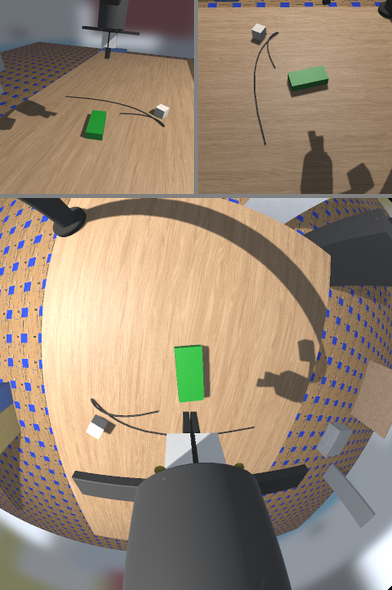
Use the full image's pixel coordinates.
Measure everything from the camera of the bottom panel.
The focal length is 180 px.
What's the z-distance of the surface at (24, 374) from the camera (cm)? 105.3
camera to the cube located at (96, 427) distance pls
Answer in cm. 38.9
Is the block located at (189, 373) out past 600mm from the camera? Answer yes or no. no
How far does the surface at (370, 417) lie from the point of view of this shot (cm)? 159.4
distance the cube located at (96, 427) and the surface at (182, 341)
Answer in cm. 29.6
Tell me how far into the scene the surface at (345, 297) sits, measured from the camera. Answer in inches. 49.7
